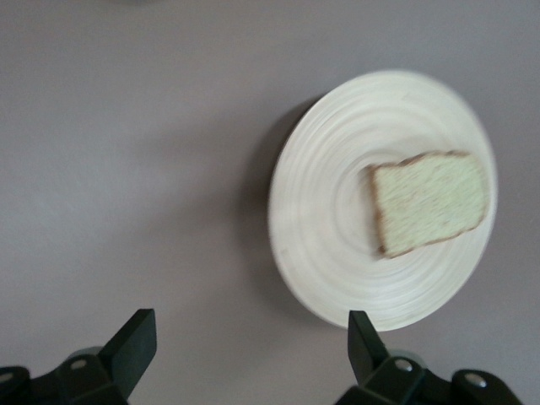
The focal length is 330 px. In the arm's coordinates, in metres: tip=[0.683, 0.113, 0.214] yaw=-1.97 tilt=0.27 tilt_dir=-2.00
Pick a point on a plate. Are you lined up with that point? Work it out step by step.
Plate: pixel (392, 116)
Going straight down, the gripper lands at: (214, 244)
Gap right in the picture ~ 0.211 m
Gap up in the picture ~ 0.145 m
Picture right, in the arm's axes = (cos(yaw), sin(yaw)) = (cos(-1.97), sin(-1.97)) = (-0.389, -0.921)
Picture up, in the arm's axes = (-sin(yaw), cos(yaw)) = (0.921, -0.389)
Move = gap right * picture right + gap up * picture up = 0.211 * (-0.389, -0.921) + 0.145 * (0.921, -0.389) = (0.051, -0.251) m
Goal = tip + move = (0.683, 0.113) + (0.051, -0.251) = (0.734, -0.138) m
Distance to move = sqrt(0.051**2 + (-0.251)**2) = 0.256 m
Lined up (within 0.02 m)? 0.256 >= 0.02, so no
